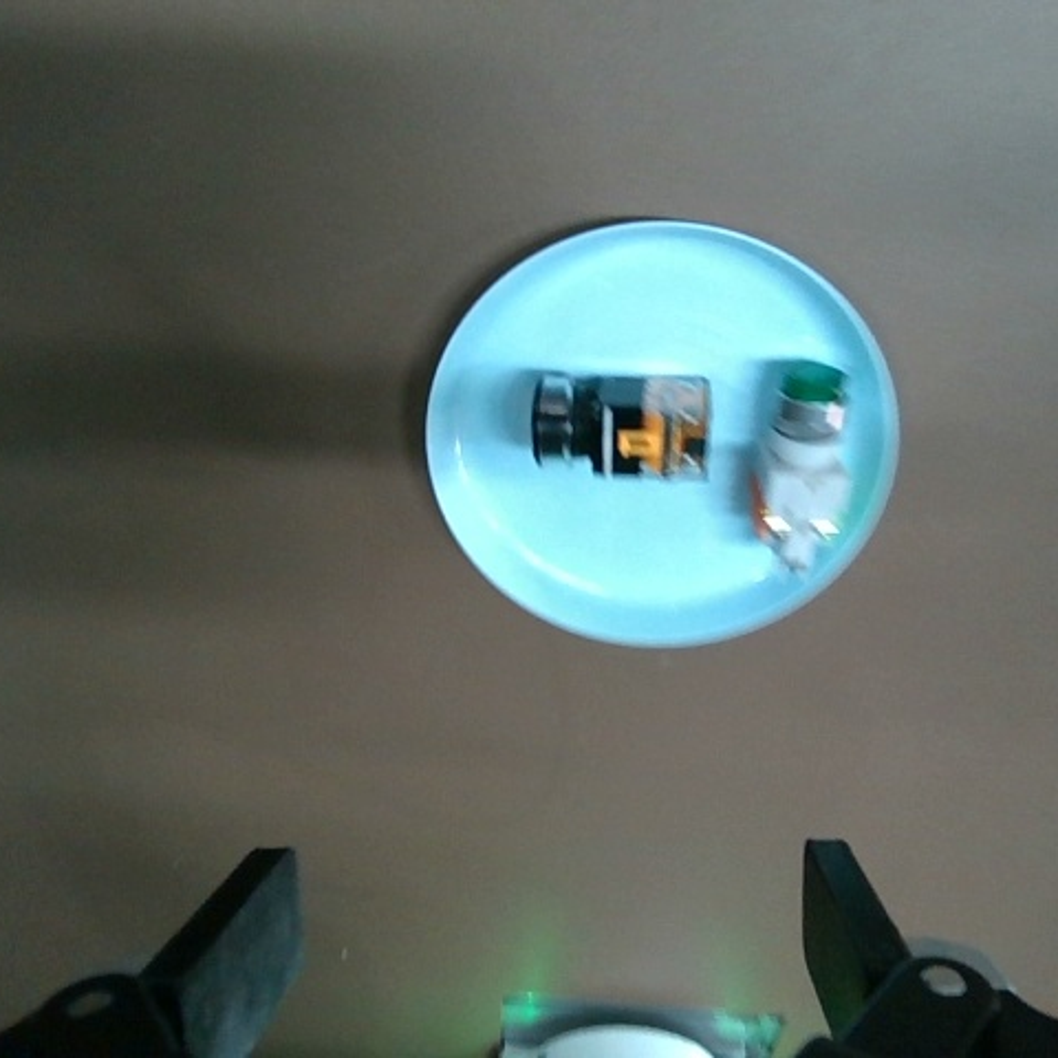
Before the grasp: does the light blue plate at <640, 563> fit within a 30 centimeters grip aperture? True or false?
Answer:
true
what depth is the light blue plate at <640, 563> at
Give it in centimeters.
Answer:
approximately 38.5 centimeters
